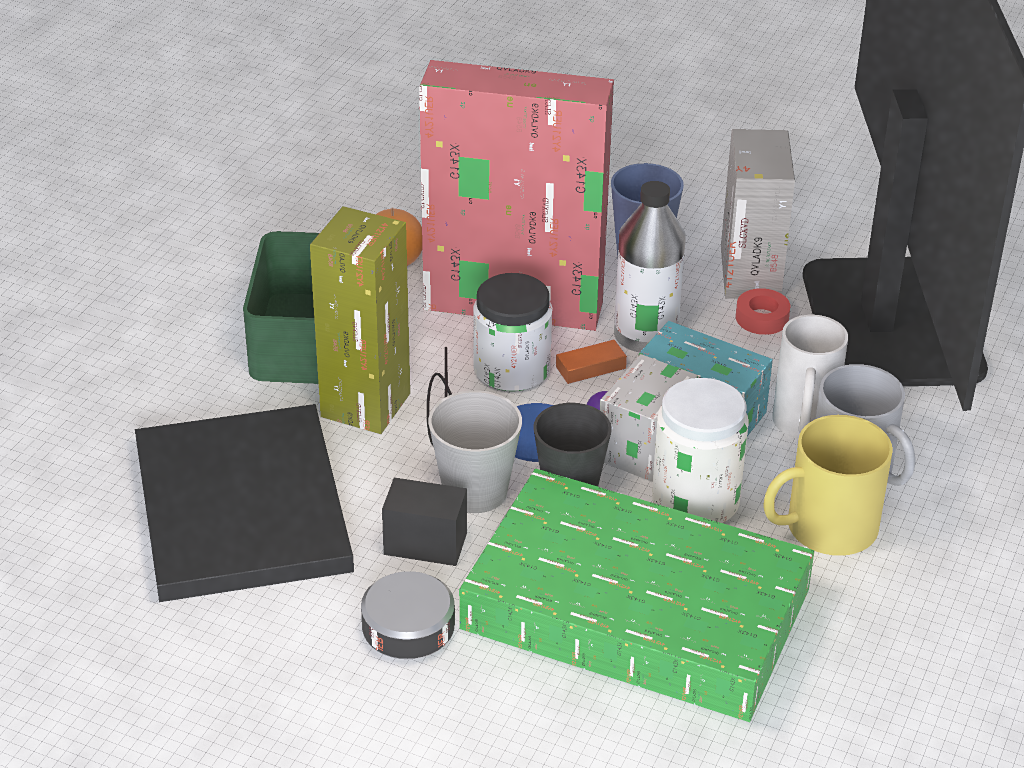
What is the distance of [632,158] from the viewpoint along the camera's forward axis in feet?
8.205

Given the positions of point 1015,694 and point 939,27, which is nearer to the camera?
point 1015,694

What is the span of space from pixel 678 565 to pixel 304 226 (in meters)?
0.721

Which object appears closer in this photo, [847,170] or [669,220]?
[669,220]

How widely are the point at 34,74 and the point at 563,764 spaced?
129.8cm

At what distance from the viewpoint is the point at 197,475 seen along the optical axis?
6.628 feet

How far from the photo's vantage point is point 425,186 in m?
2.159

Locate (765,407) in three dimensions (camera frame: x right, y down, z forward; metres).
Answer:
(0.261, 0.024, 2.127)

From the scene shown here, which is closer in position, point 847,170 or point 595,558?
point 595,558

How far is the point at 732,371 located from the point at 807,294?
25.5cm

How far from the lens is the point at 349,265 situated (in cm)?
198.0

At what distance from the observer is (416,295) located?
228.5cm

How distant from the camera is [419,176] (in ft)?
8.089

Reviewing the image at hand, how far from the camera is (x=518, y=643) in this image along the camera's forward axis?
187.5 cm

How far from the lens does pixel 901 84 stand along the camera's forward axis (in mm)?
2170

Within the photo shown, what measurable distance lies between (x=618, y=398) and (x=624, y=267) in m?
0.189

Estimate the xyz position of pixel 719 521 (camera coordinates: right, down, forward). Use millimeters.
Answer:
(200, 133, 1997)
